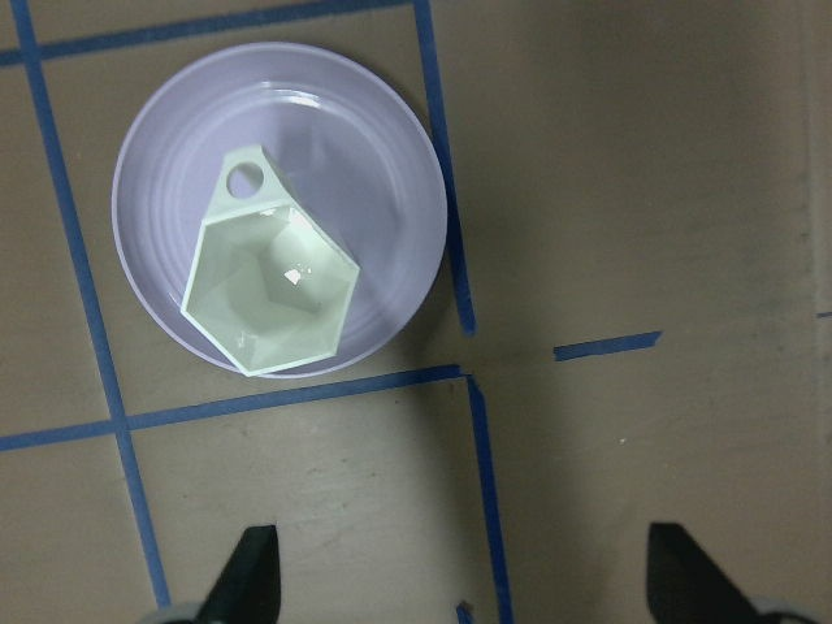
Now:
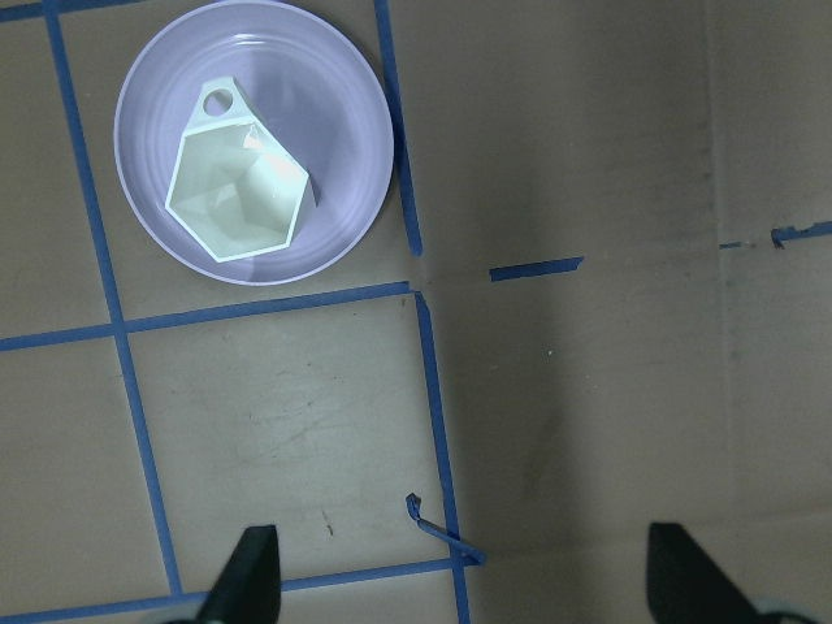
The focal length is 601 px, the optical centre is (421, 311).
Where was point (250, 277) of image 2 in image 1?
hidden
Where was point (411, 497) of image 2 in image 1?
[462, 605]
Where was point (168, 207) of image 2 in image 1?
[185, 308]
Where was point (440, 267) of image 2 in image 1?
[496, 346]
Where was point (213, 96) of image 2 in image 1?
[238, 171]
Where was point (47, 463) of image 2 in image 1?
[39, 580]
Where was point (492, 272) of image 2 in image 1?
[556, 351]
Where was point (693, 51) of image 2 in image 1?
[789, 94]
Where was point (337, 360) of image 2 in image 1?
[376, 455]
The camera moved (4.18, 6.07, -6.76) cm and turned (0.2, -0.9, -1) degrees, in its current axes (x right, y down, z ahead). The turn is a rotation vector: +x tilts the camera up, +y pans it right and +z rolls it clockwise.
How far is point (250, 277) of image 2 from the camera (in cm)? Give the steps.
Match in image 1: hidden, so can't triangulate
Depth by eye ≈ 45.6 cm
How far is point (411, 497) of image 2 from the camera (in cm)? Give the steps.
Match in image 1: (462, 605)
Lens distortion: small
With the camera's turn undone = (462, 605) rotated by (-0.2, 0.9, 1) degrees = (466, 609)
Disparity in y = 609 - 497 = 112 px
Pixels from centre = 609 - 311 = 298 px
Depth = (focal length · move down - pixels from centre · move ahead) / disparity = (601 · 6.07 - 298 · (-6.76)) / 112 = (3648.07 - (-2014.48)) / 112 = 5662.55 / 112 = 50.6 cm
